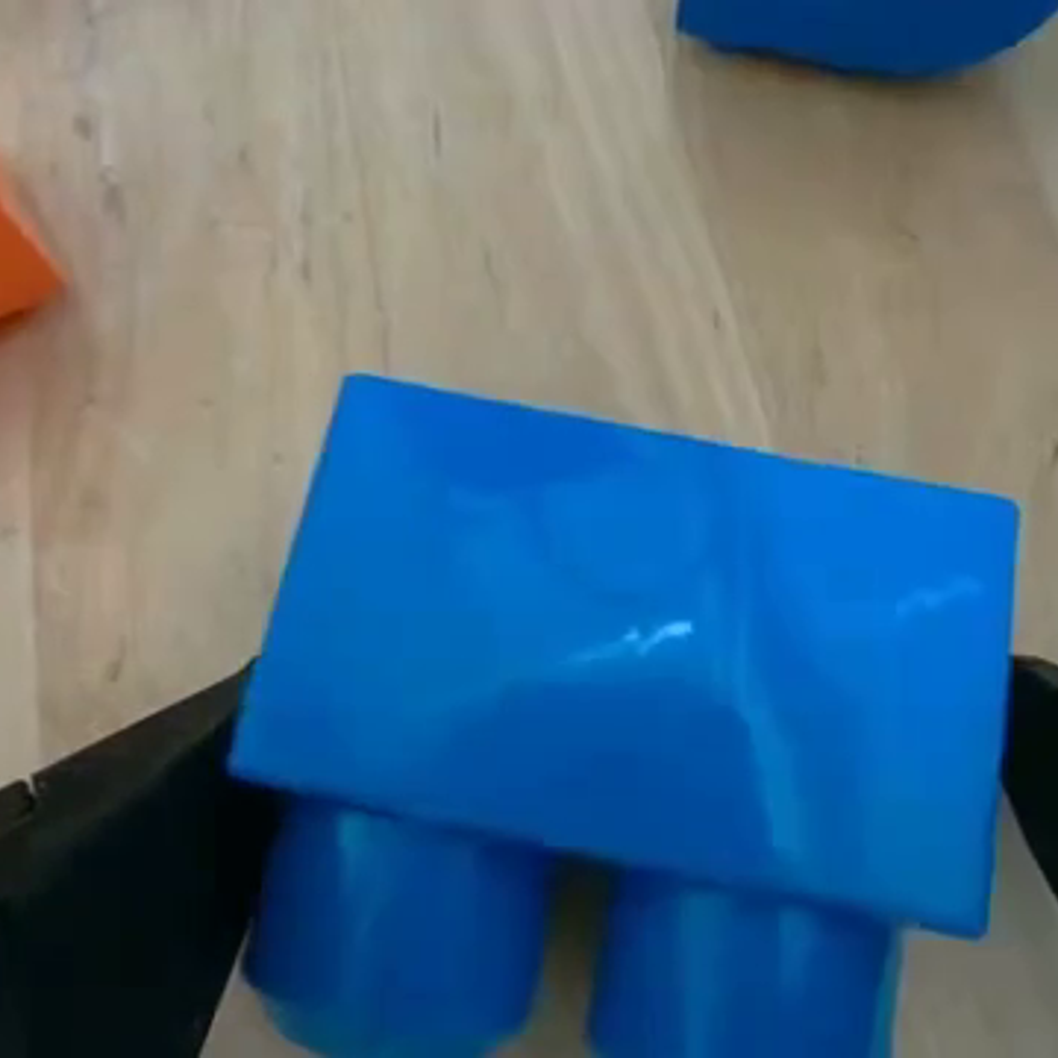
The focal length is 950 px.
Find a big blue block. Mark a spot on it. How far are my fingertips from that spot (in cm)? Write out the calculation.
Where the fingertips would meet: pixel (641, 700), depth ≈ 10.9 cm
Big blue block: pixel (633, 692), depth ≈ 8.2 cm
Forward = object depth − fingertip depth = 8.2 − 10.9 = -2.7 cm
Right of the fingertips ≈ -0.3 cm
Down from the fingertips ≈ -0.5 cm
Distance = √(forward² + right² + down²) = √((-2.7)² + (-0.3)² + (-0.5)²) = 2.8 cm
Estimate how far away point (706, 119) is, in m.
0.137
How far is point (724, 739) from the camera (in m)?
0.081
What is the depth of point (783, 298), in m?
0.128
